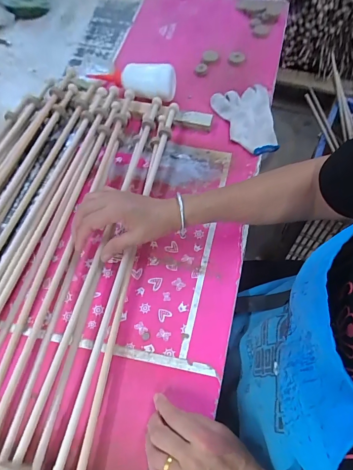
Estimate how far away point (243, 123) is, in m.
0.61
